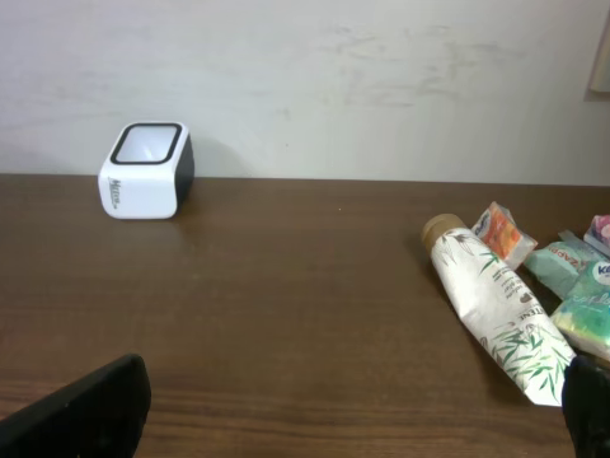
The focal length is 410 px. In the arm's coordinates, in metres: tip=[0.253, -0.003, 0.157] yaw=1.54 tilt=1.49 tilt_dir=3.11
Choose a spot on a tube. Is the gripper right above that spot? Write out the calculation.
Tube: pixel (497, 305)
Spot straight below the gripper: below the picture
Offset right in the picture: about 0.120 m
Offset up in the picture: about 0.198 m
Picture right, in the arm's axes = (cos(yaw), sin(yaw)) = (cos(1.54), sin(1.54)) = (0.031, 1.000)
Picture up, in the arm's axes = (-sin(yaw), cos(yaw)) = (-1.000, 0.031)
Move = offset right * picture right + offset up * picture up = 0.120 * (0.031, 1.000) + 0.198 * (-1.000, 0.031) = (-0.194, 0.126) m
Goal = tip + move = (0.253, -0.003) + (-0.194, 0.126) = (0.059, 0.123) m
Distance to move = sqrt((-0.194)^2 + 0.126^2) = 0.231 m
Lined up (within 0.02 m)? 0.231 >= 0.02, so no
